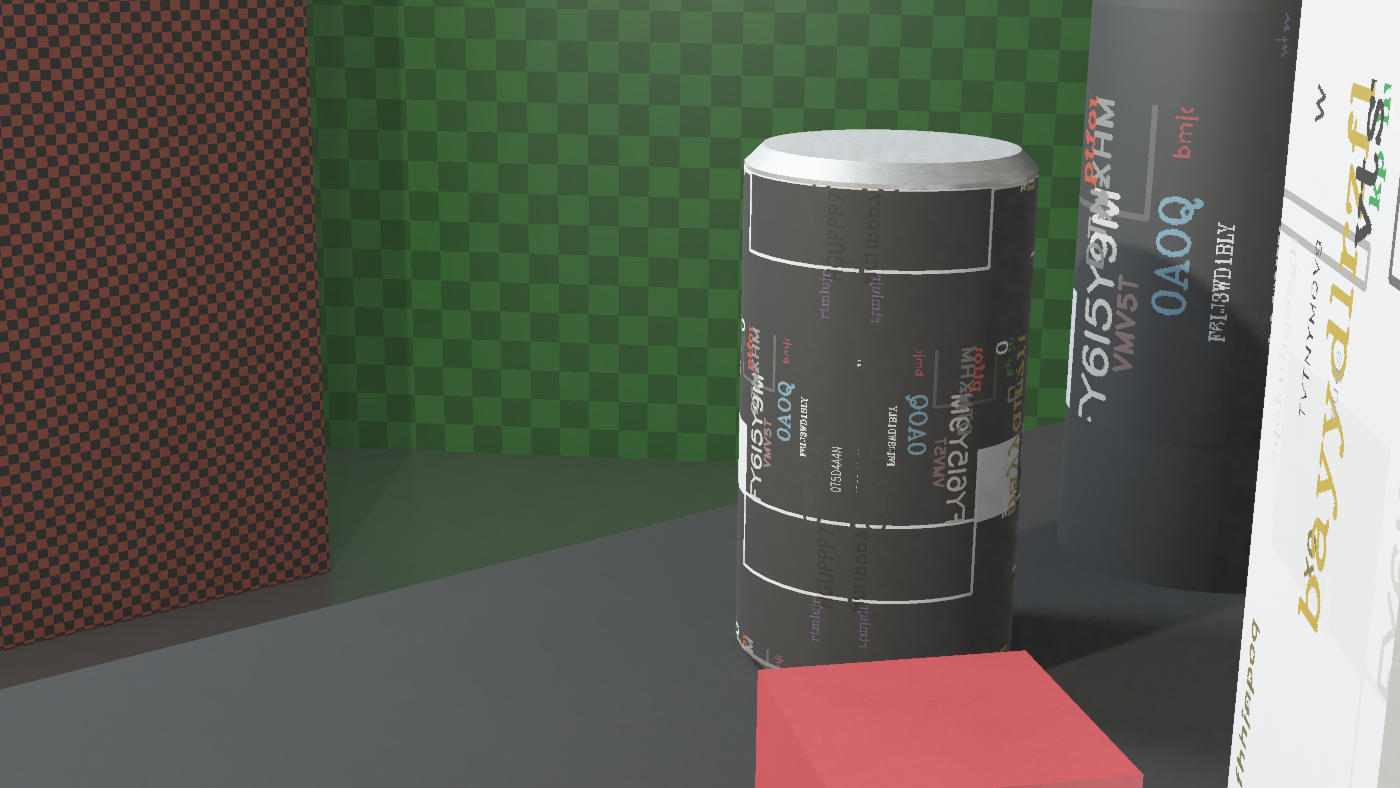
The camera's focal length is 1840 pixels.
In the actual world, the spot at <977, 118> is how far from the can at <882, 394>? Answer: 318.9 cm.
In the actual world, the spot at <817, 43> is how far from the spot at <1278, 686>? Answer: 330.8 cm.
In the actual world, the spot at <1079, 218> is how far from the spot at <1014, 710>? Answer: 23.0 cm.
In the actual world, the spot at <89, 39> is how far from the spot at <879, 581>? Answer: 247.9 cm.
